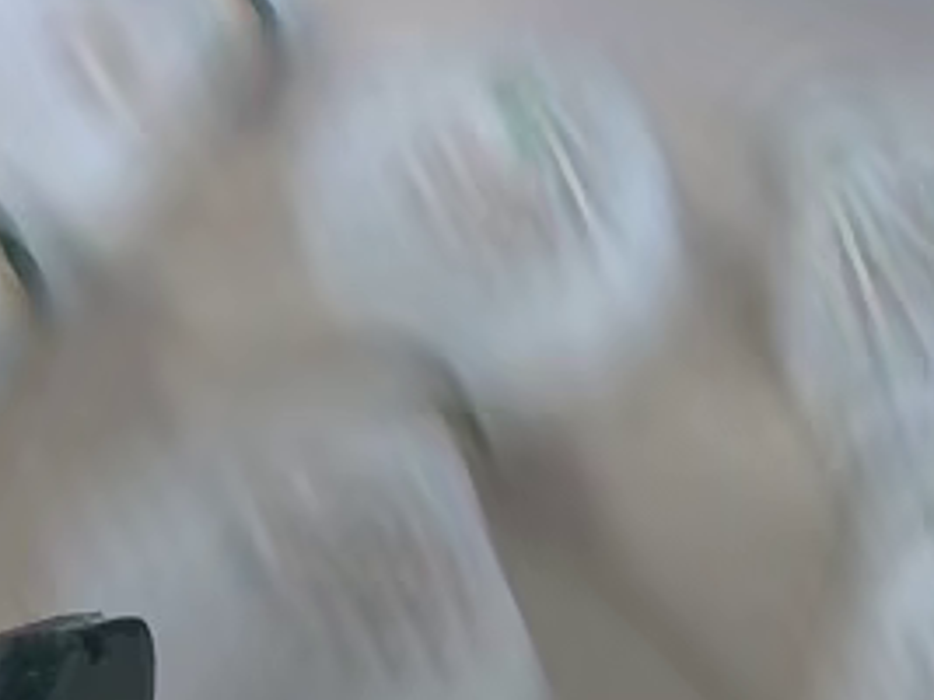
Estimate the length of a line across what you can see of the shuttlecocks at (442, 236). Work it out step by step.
Physical span ≈ 6.8 cm
Edges: (300, 230), (681, 248)
Apparent span = √((681 - 300)² + (248 - 230)²) = 381 px
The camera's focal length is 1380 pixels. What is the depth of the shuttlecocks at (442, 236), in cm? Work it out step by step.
Distance from the camera = focal length · physical span / apparent span = 1380 · 6.8 / 381 = 24.6 cm
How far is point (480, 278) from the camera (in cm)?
23.9
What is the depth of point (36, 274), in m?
0.234
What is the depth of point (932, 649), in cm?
19.0
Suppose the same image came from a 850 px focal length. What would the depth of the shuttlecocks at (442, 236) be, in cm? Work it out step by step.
Distance from the camera = focal length · physical span / apparent span = 850 · 6.8 / 381 = 15.2 cm
